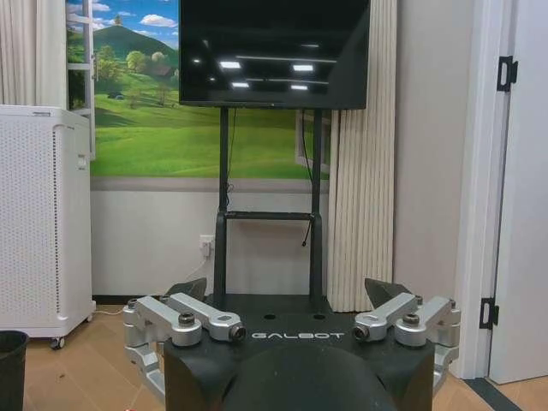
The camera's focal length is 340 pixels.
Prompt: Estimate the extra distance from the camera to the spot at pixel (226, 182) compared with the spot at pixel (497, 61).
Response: 66 centimeters

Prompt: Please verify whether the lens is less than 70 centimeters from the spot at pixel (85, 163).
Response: no

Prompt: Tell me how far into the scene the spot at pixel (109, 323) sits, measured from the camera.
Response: 177 centimeters

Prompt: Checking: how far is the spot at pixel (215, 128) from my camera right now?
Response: 197 centimeters

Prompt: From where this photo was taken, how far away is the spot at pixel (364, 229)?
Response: 190 centimeters

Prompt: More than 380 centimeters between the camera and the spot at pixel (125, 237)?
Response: no

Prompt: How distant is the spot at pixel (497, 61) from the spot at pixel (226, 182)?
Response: 132 centimeters

